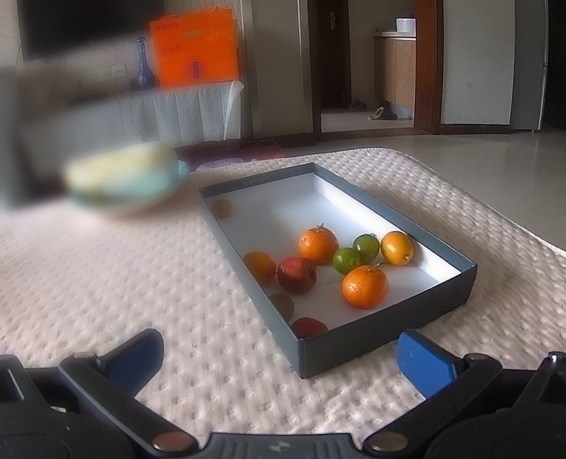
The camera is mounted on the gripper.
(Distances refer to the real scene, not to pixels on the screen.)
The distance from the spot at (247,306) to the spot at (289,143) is 2104 millimetres.
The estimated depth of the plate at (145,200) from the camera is 486 millimetres.
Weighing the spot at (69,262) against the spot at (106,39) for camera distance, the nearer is the spot at (69,262).
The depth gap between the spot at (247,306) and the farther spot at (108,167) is 194 millimetres.
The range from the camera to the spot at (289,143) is 2328 millimetres.
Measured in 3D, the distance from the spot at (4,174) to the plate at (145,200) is 1631 millimetres.
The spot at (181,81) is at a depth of 1688 millimetres.
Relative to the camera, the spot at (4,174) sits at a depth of 1486 millimetres.
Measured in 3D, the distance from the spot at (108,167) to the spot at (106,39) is 1825 millimetres.
